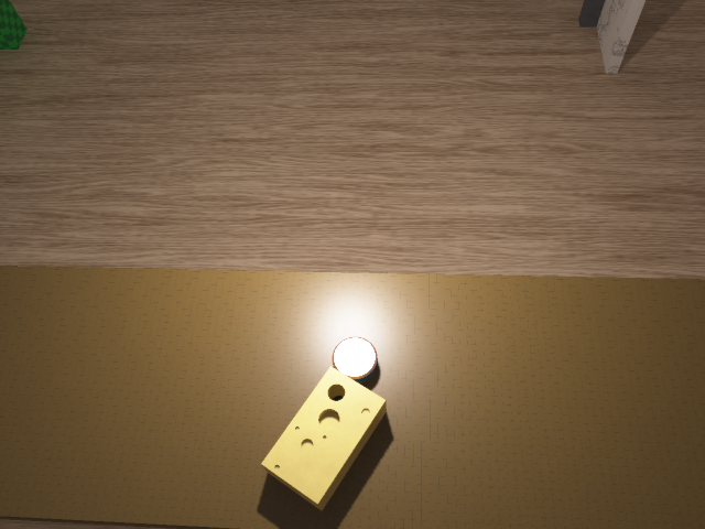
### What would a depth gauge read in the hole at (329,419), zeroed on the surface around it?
1.4 centimeters

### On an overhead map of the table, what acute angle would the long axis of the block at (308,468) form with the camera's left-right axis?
56°

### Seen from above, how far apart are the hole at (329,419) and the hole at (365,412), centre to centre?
6.4 centimeters

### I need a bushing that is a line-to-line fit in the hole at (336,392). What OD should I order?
3.1 centimeters

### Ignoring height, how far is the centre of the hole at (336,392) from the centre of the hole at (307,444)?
10.3 centimeters

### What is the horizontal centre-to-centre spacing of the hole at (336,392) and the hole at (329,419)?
4.9 centimeters

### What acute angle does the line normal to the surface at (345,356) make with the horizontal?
90°

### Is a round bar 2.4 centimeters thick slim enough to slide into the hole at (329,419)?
yep

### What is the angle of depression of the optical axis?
60°

